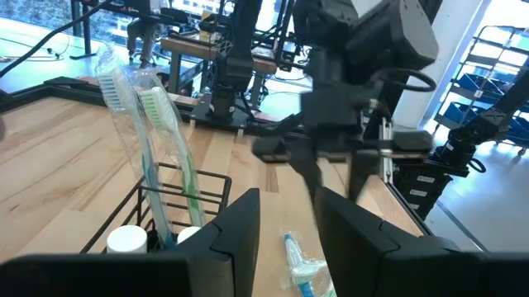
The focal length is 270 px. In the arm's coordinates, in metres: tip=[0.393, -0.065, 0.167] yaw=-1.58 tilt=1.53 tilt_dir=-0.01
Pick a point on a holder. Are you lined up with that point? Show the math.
Holder: pixel (186, 194)
Going straight down, the gripper lands: below the picture
Offset right in the picture ≈ -0.061 m
Offset up in the picture ≈ 0.090 m
Picture right, in the arm's axes = (cos(yaw), sin(yaw)) = (cos(-1.58), sin(-1.58)) = (-0.009, -1.000)
Picture up, in the arm's axes = (-sin(yaw), cos(yaw)) = (1.000, -0.009)
Move = offset right · picture right + offset up · picture up = -0.061 · (-0.009, -1.000) + 0.090 · (1.000, -0.009) = (0.091, 0.060) m
Target = tip + move = (0.393, -0.065) + (0.091, 0.060) = (0.484, -0.005) m
Length of the move = √(0.091² + 0.060²) = 0.109 m
Lined up (within 0.02 m)? 0.109 ≥ 0.02, so no
